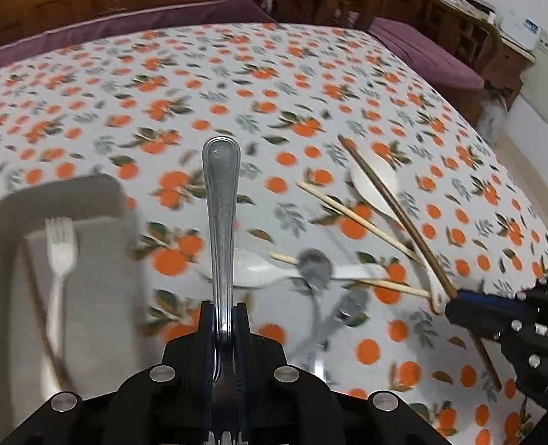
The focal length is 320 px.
> What's the range from the camera to the tablecloth near (277, 98)? Give it in mm.
406mm
> Could you check if the metal fork near (222, 212) is closer to the camera than 90mm? (Y/N)
N
> Please determine how far apart the spot at pixel (95, 136) and the spot at pixel (222, 153) are. Give it in mm.
244mm
> Find the distance between the spot at pixel (95, 136) and the camera. Give it in mm.
317mm
> Tell me the distance from the camera to the spot at pixel (345, 42). Give it in mm.
599mm
